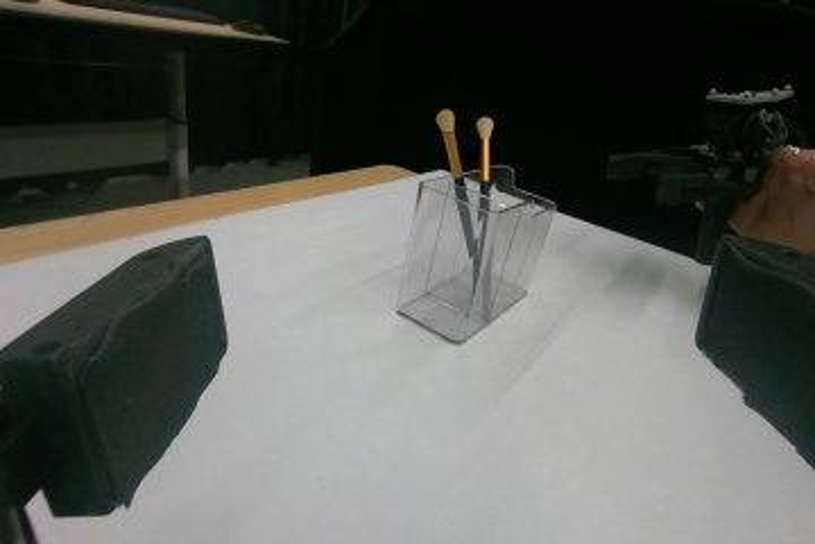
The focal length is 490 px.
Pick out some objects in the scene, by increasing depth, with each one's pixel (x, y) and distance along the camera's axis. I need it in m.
1. clear plastic holder: [474, 245], 0.321 m
2. makeup brush: [485, 125], 0.397 m

